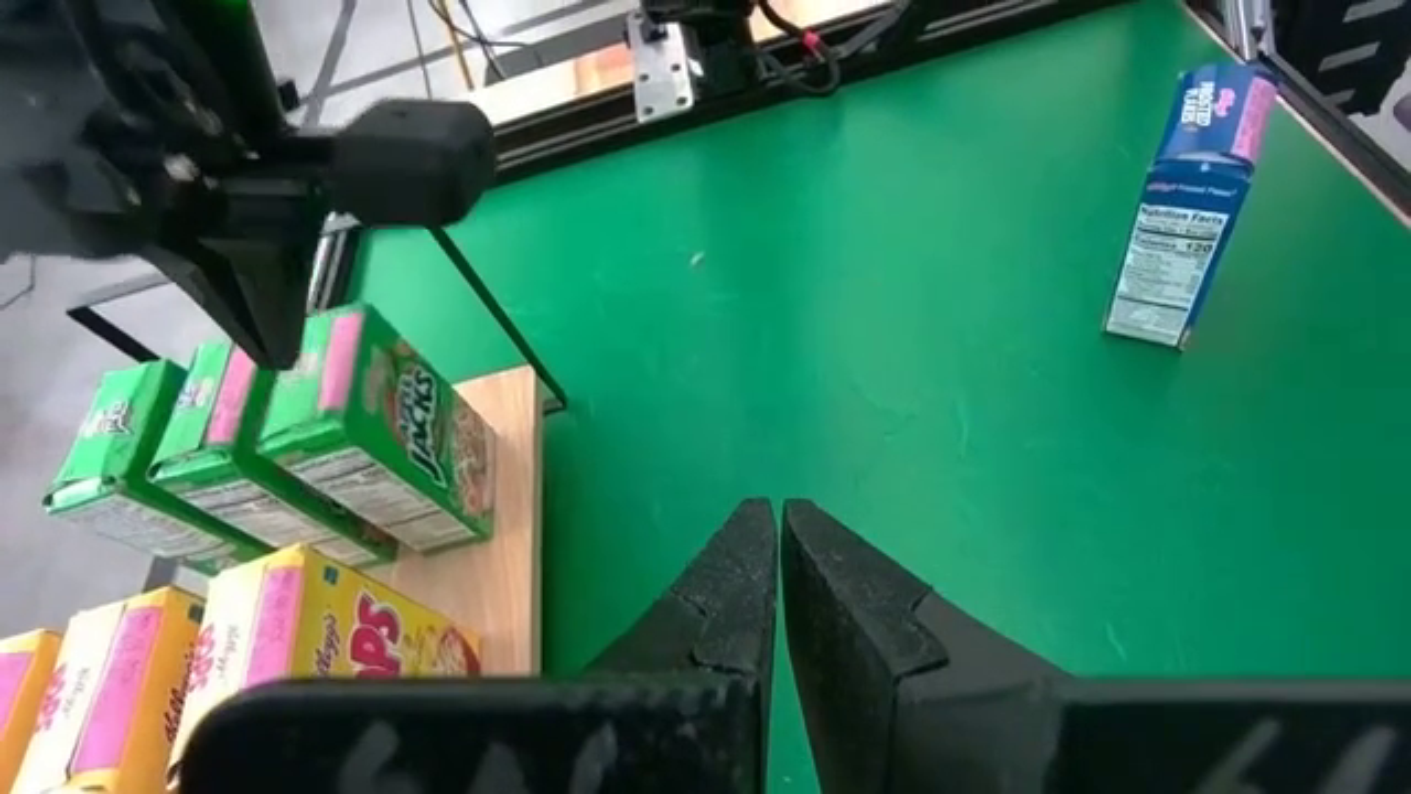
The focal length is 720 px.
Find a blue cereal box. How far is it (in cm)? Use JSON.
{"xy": [1202, 168], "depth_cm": 31.1}
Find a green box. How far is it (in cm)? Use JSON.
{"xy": [212, 470], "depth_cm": 30.2}
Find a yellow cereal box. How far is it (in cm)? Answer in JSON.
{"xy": [111, 713], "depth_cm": 23.7}
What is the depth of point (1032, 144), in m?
0.51
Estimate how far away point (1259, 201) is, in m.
0.44
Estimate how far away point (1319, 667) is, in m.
0.30
